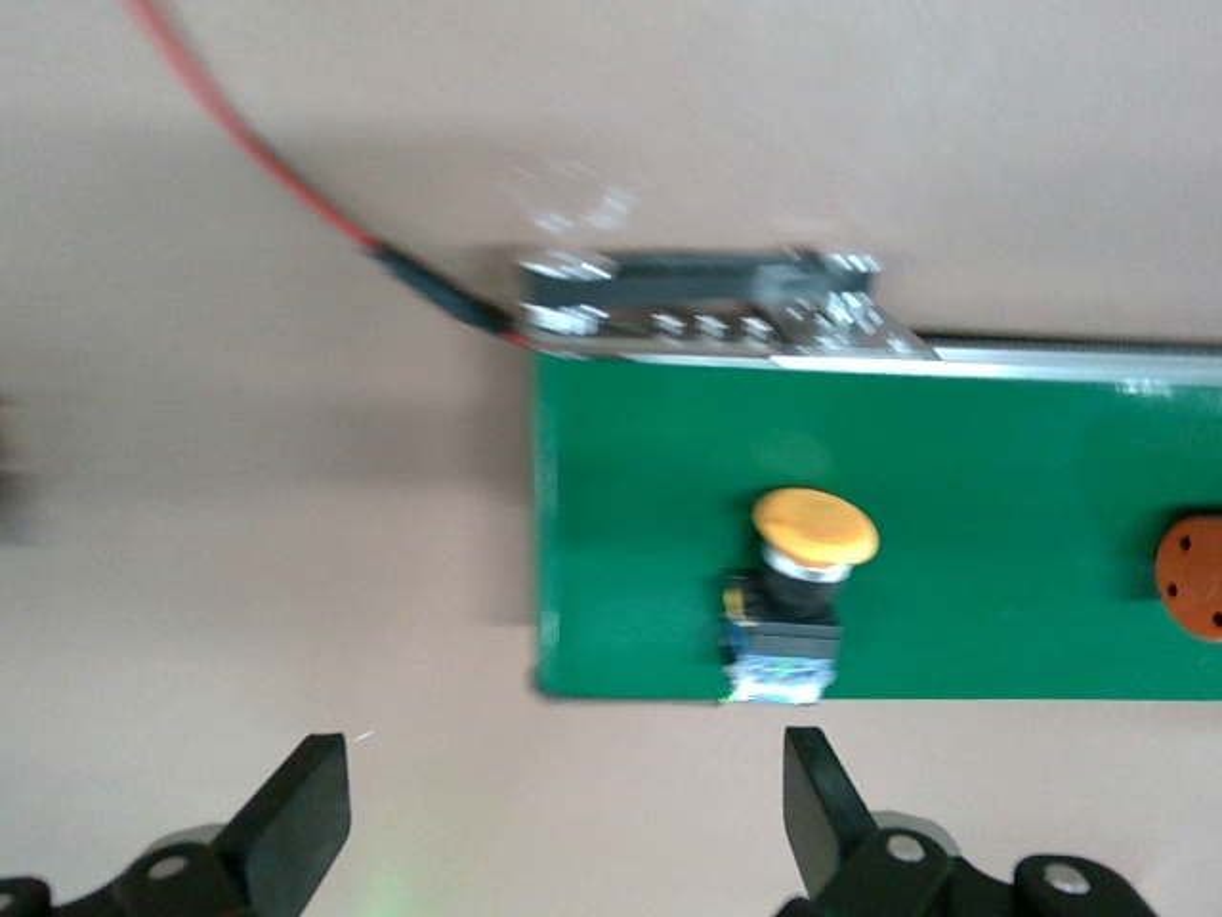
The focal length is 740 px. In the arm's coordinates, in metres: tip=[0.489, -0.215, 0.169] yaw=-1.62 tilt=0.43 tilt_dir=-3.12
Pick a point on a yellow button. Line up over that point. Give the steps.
Yellow button: at (812, 526)
Where the gripper would land: (575, 487)
Offset right in the picture: about 0.082 m
Offset up in the picture: about -0.010 m
Picture right, in the arm's axes = (cos(yaw), sin(yaw)) = (cos(-1.62), sin(-1.62)) = (-0.049, -0.999)
Picture up, in the arm's axes = (-sin(yaw), cos(yaw)) = (0.999, -0.049)
Move = offset right * picture right + offset up * picture up = 0.082 * (-0.049, -0.999) + (-0.010) * (0.999, -0.049) = (-0.014, -0.081) m
Goal = tip + move = (0.489, -0.215) + (-0.014, -0.081) = (0.475, -0.296) m
Distance to move = sqrt((-0.014)^2 + (-0.081)^2) = 0.082 m
Lined up already (within 0.02 m)? 0.082 >= 0.02, so no
